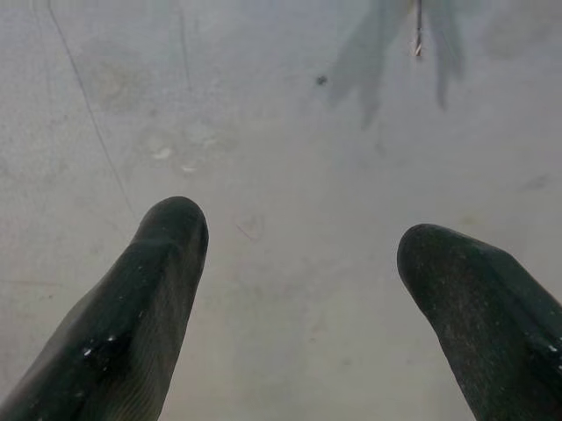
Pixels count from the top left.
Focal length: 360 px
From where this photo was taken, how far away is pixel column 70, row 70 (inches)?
12.1 in.
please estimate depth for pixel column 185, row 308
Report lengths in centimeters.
8.3 cm.
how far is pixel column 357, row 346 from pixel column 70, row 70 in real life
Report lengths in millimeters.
464 mm.
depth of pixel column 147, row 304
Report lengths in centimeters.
6.2 cm.
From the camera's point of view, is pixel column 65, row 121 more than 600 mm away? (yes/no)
No.
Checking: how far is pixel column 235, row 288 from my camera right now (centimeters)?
43.0 cm.
